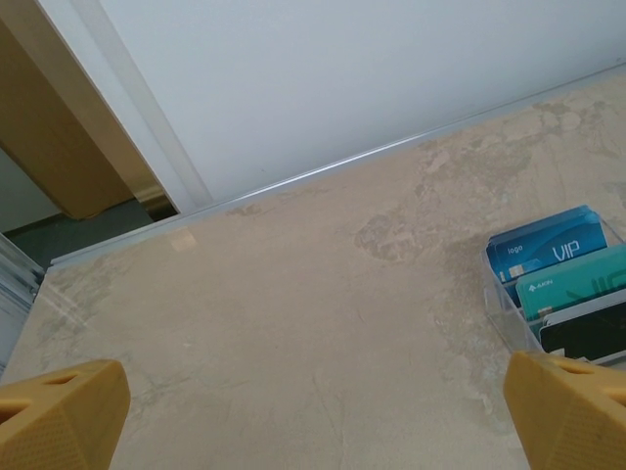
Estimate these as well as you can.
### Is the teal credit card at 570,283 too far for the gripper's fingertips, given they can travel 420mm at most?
no

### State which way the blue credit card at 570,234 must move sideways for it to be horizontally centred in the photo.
left

